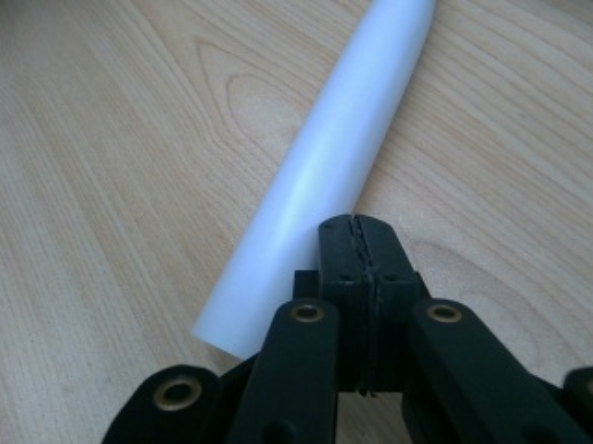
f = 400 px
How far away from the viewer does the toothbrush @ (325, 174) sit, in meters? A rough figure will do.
About 0.12 m.
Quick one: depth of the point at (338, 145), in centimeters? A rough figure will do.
About 12 cm.
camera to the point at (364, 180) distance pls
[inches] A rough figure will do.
About 5 in.
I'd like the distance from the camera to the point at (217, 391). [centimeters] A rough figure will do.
About 6 cm.
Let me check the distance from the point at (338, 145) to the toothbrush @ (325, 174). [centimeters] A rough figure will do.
About 1 cm.
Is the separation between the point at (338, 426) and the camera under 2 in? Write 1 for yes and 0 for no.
0
